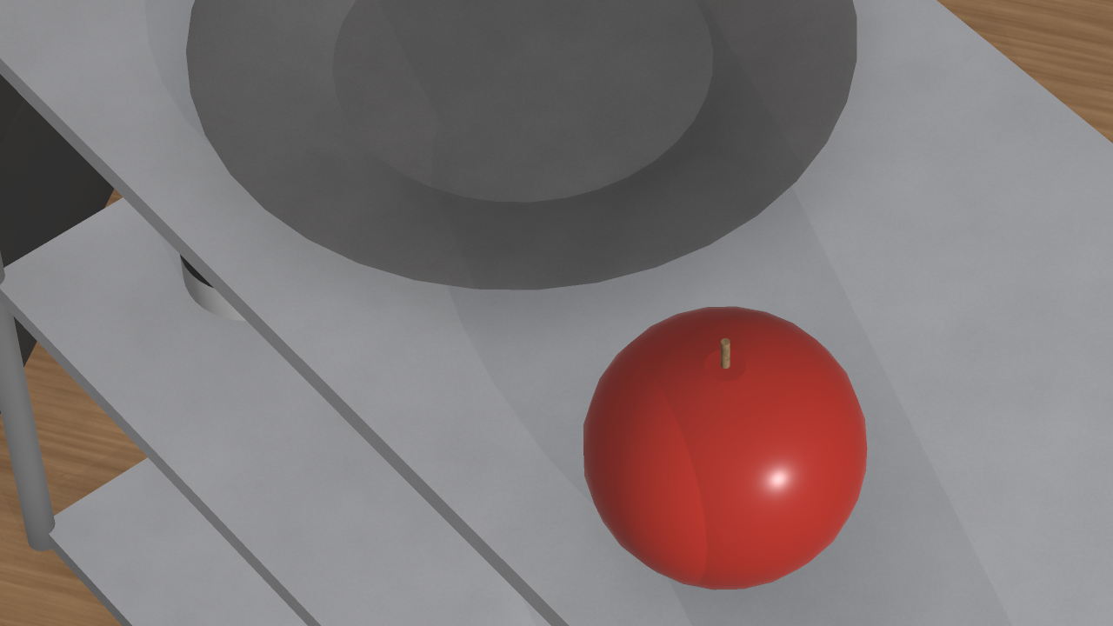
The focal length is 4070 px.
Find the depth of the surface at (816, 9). 4 feet
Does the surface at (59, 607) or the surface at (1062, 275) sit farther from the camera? The surface at (59, 607)
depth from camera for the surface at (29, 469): 5 feet
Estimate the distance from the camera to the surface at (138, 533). 5 feet
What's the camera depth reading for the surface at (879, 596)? 4 feet
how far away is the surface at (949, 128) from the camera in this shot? 4 feet
